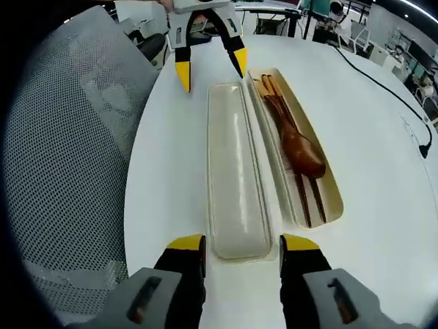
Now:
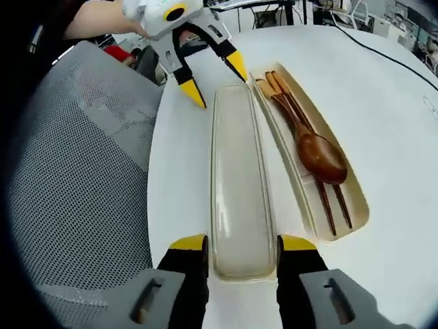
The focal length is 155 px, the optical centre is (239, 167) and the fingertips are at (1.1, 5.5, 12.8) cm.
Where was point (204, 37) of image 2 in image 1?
[220, 28]
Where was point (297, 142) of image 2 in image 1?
[282, 139]
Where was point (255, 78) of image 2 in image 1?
[253, 77]
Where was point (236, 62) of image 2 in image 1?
[240, 58]
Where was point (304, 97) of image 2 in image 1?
[294, 102]
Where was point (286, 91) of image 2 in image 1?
[278, 94]
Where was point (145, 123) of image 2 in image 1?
[135, 102]
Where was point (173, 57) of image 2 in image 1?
[182, 35]
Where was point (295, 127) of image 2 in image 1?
[282, 126]
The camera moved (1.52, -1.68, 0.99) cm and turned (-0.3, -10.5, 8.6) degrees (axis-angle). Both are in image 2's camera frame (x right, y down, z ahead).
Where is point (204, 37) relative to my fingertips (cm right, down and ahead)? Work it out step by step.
In image 1: (220, 28)
Lens distortion: too large to triangulate
Estimated depth ≈ 15.4 cm
Right of the camera ≈ -4.8 cm
Down from the camera ≈ -18.1 cm
From the fingertips = (right, down, depth) - fingertips = (-4.8, -18.1, 15.4) - (1.1, 5.5, 12.8) = (-5.9, -23.6, 2.6) cm
Between the fingers? no
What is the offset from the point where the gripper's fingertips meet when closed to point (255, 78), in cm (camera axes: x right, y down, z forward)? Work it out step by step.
In image 1: (253, 77)
Lens distortion: too large to triangulate
Estimated depth ≈ 20.7 cm
Right of the camera ≈ 2.5 cm
Down from the camera ≈ -13.5 cm
From the fingertips = (right, down, depth) - fingertips = (2.5, -13.5, 20.7) - (1.1, 5.5, 12.8) = (1.4, -19.0, 7.9) cm
Between the fingers? no
